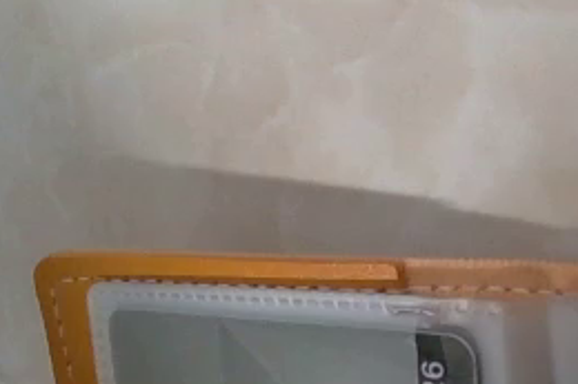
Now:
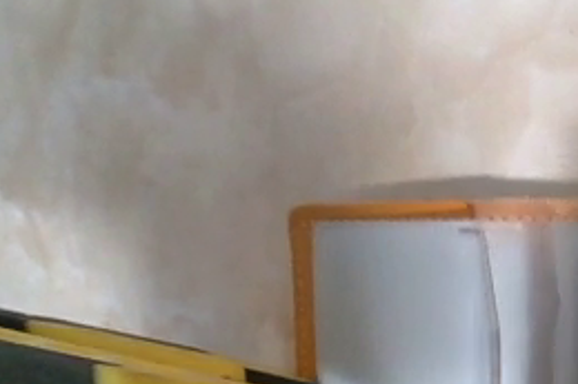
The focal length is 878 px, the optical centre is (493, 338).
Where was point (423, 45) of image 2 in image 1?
out of view
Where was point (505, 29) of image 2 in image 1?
out of view
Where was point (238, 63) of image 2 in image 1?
[12, 10]
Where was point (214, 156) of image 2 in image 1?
out of view
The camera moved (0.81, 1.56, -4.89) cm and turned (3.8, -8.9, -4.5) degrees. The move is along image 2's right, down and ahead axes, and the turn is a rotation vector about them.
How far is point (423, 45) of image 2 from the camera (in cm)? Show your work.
In image 1: out of view, so can't triangulate
Estimated depth ≈ 16.1 cm
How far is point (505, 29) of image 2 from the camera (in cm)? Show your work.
In image 1: out of view, so can't triangulate
Estimated depth ≈ 14.7 cm
